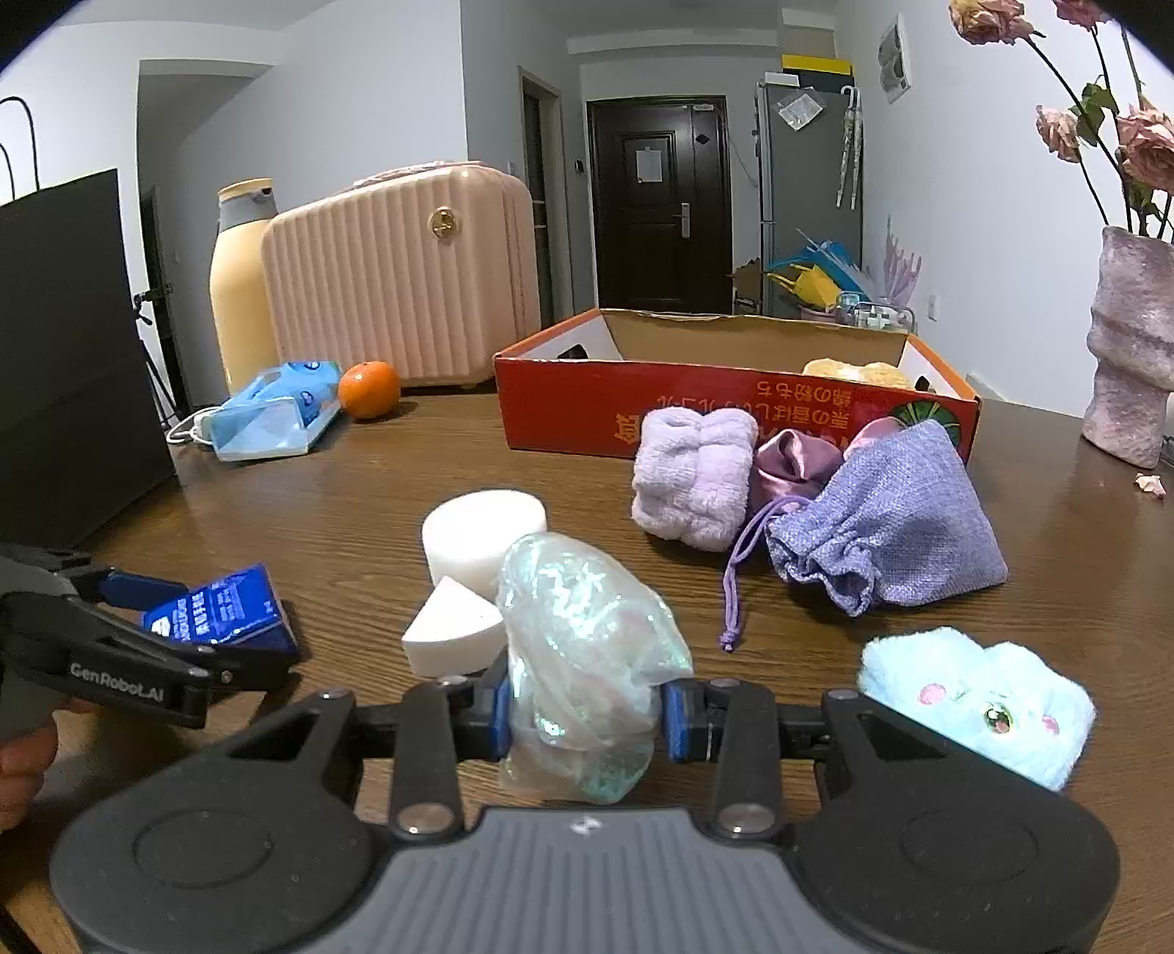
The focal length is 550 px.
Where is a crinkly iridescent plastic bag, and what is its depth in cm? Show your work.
Location: (588, 646)
Edge pixels: (509, 670), (691, 664)
Size in pixels = sqrt((691 - 509)^2 + (670 - 664)^2) = 182 px
True size: about 3.9 cm
Distance from the camera = focal length * true size / size in pixels = 550 * 3.9 / 182 = 11.8 cm
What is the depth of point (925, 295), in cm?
150.0
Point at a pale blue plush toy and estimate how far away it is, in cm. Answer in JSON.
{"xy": [980, 709], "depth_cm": 12.3}
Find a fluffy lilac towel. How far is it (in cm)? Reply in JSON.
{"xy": [694, 478], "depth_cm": 24.1}
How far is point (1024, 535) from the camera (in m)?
0.26
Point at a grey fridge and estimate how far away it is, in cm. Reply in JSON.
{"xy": [808, 199], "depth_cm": 231.4}
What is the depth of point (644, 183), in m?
3.91
